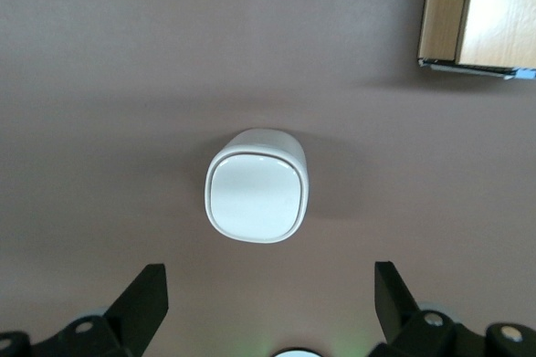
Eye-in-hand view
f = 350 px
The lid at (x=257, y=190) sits 29.9 cm from the gripper's fingertips.
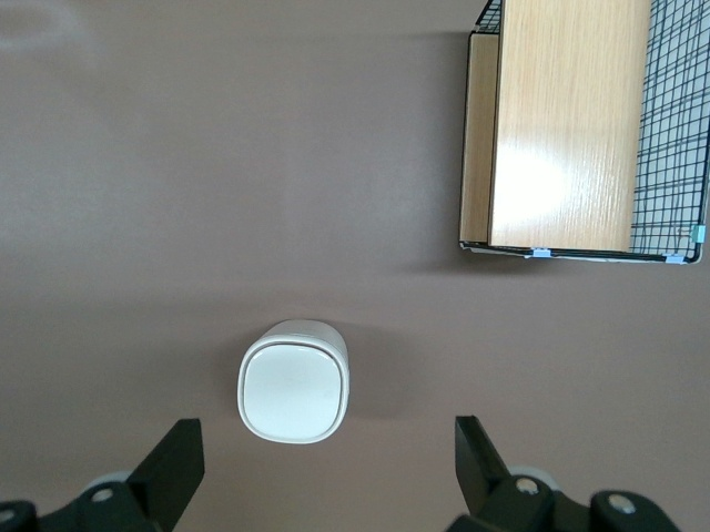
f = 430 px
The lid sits 37.5 cm from the gripper's fingertips.
